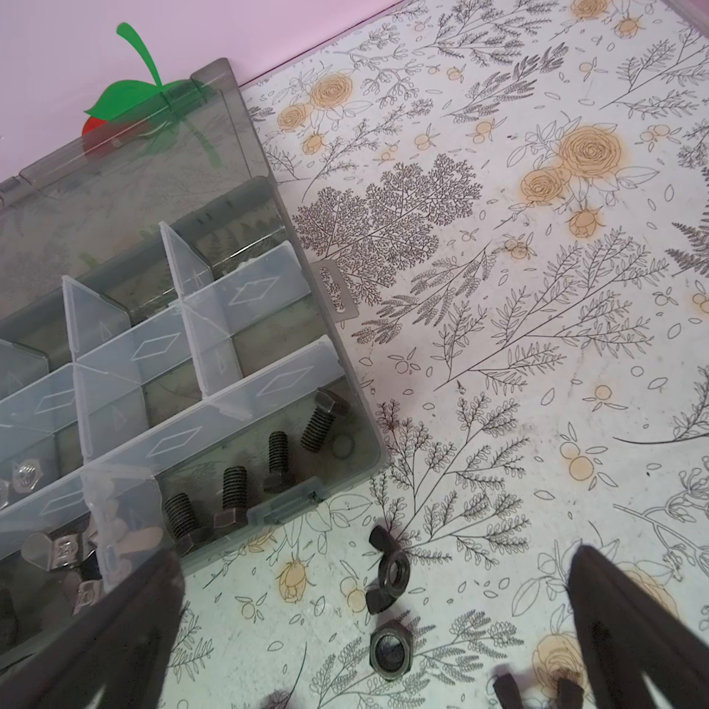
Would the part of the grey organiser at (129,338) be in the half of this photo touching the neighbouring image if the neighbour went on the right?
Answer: No
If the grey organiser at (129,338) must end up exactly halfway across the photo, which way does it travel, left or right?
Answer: Right
